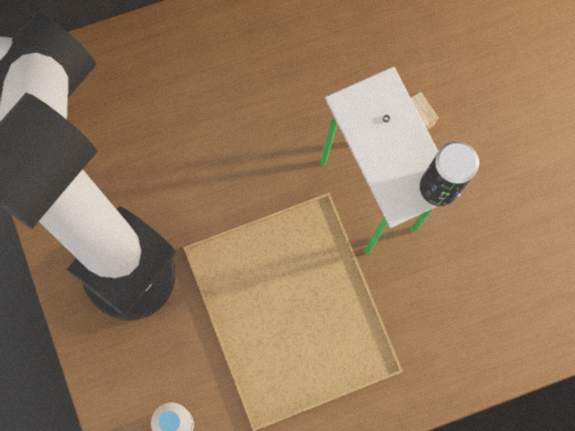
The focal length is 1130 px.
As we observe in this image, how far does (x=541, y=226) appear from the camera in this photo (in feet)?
5.88

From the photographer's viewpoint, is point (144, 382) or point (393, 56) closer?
point (144, 382)

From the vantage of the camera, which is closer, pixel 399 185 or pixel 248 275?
pixel 399 185

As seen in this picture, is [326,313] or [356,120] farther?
[326,313]

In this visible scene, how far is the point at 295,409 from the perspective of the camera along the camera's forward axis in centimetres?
171.0

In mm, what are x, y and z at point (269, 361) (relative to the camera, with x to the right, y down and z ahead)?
(-27, 223, 1724)

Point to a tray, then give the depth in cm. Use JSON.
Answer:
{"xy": [292, 311], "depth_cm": 174.2}

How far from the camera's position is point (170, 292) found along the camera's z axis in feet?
5.64

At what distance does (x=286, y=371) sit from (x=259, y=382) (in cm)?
4.5

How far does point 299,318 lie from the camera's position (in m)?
1.74

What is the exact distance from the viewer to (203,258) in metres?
1.75

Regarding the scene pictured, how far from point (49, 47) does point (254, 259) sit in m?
0.48

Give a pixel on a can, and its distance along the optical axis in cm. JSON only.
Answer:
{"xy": [448, 173], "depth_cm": 136.2}

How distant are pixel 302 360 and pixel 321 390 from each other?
0.05 meters

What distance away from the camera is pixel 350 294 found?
175.1 centimetres

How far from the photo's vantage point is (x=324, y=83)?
5.993ft

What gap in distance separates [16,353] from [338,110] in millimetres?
1366

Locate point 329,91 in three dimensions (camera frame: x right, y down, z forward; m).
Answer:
(0.068, -0.202, 1.824)

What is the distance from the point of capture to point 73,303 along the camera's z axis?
1733 millimetres
